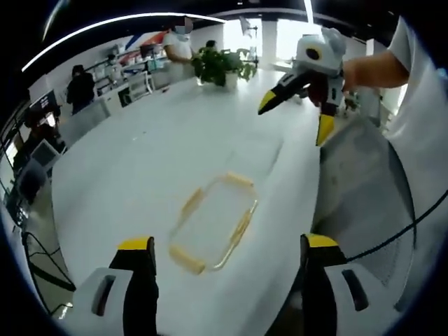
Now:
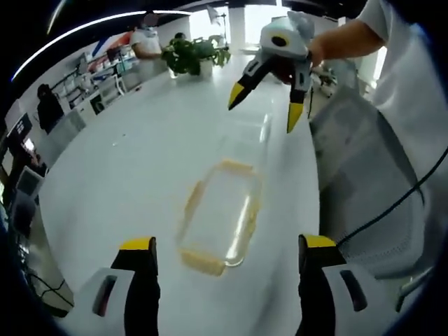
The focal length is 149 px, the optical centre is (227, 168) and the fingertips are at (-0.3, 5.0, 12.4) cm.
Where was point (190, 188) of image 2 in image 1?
[191, 192]
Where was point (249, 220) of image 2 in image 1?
[236, 231]
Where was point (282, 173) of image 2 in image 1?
[281, 195]
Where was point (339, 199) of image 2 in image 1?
[334, 230]
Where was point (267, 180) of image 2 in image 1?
[265, 198]
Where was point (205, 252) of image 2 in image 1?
[191, 251]
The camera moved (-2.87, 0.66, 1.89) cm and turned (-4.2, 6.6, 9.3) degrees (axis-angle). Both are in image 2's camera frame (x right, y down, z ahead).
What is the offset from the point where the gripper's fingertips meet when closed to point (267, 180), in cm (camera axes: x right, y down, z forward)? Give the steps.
Same point in image 1: (265, 198)
Lens distortion: small
Corrected for the turn = (265, 198) rotated by (4.2, -6.6, -9.3) degrees = (250, 181)
Parallax in x = 250 - 267 = -17 px
Pixels from centre = 250 - 227 = 23 px
Depth = (focal length * move right - pixels from centre * move ahead) / parallax = (149 * (-2.87) - 23 * 1.89) / (-17) = (-427.63 - 43.47) / (-17) = -471.1 / (-17) = 27.7 cm
Right of the camera = (x - centre x) * depth / focal length = (267 - 227) * 27.7 / 149 = 7.4 cm
Down from the camera = (y - centre y) * depth / focal length = (180 - 168) * 27.7 / 149 = 2.2 cm
From the fingertips = (right, down, depth) - fingertips = (7.4, 2.2, 27.7) - (-0.3, 5.0, 12.4) = (7.7, -2.8, 15.3) cm
If I closed now, would that point be between the fingertips? no
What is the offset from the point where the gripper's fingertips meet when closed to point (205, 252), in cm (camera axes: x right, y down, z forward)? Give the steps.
Same point in image 1: (191, 251)
Lens distortion: significant, but it mostly cancels in the depth
Corrected for the turn = (191, 251) rotated by (4.2, -6.6, -9.3) degrees = (187, 245)
Parallax in x = 187 - 205 = -18 px
Pixels from centre = 187 - 227 = -40 px
Depth = (focal length * move right - pixels from centre * move ahead) / parallax = (149 * (-2.87) - (-40) * 1.89) / (-18) = (-427.63 - (-75.6)) / (-18) = -352.03 / (-18) = 19.6 cm
Right of the camera: about -3.4 cm
Down from the camera: about 12.6 cm
From the fingertips = (right, down, depth) - fingertips = (-3.4, 12.6, 19.6) - (-0.3, 5.0, 12.4) = (-3.1, 7.6, 7.2) cm
If I closed now, would that point be between the fingertips? no
